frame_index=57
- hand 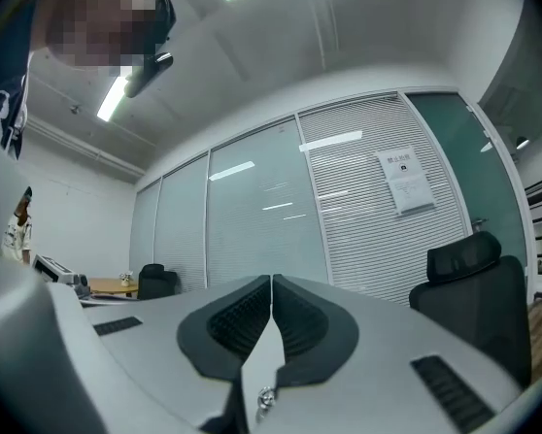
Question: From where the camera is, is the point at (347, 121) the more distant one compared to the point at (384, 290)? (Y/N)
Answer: Y

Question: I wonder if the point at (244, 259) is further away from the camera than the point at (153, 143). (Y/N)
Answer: N

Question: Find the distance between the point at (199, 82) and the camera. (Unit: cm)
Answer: 157.7 cm

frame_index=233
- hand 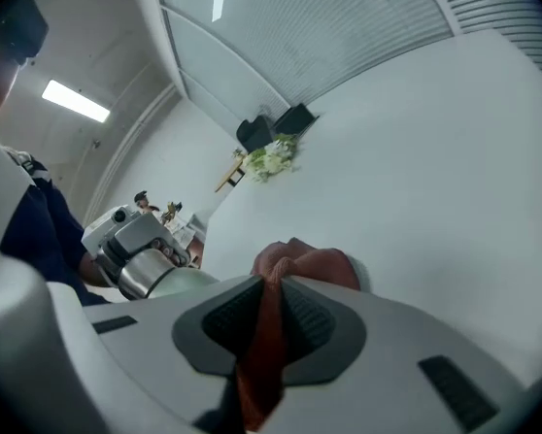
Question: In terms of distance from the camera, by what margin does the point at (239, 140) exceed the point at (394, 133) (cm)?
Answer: 137.8 cm

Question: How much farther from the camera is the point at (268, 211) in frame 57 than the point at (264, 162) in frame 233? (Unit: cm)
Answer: 75.9 cm

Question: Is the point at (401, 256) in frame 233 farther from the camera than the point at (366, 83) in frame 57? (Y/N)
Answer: N

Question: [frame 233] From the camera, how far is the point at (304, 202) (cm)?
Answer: 23.7 cm

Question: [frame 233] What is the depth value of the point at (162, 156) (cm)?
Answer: 243.7 cm

